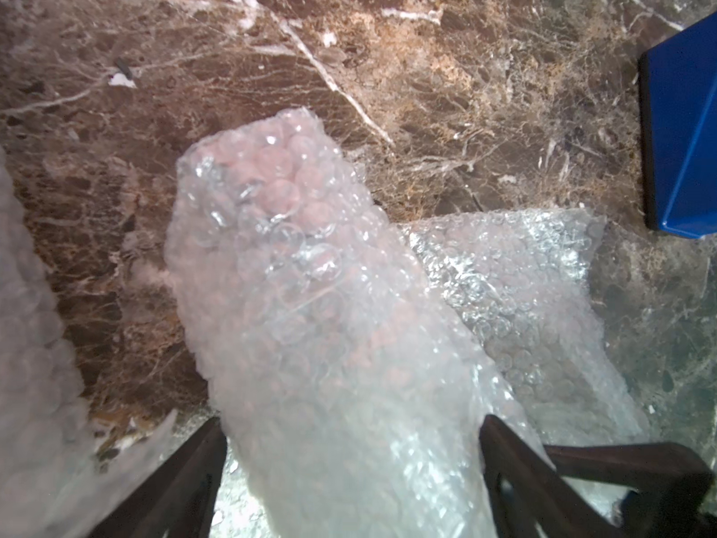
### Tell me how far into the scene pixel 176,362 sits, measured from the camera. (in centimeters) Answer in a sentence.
The camera sees pixel 176,362 at a depth of 12.4 cm.

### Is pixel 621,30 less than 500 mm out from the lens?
yep

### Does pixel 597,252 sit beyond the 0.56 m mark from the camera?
nope

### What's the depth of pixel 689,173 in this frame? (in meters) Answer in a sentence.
The range from the camera to pixel 689,173 is 0.236 m.

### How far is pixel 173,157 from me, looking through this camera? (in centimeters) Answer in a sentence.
Measured from the camera, pixel 173,157 is 12.8 cm away.

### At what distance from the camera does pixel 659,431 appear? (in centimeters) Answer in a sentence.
The estimated depth of pixel 659,431 from the camera is 23.8 cm.

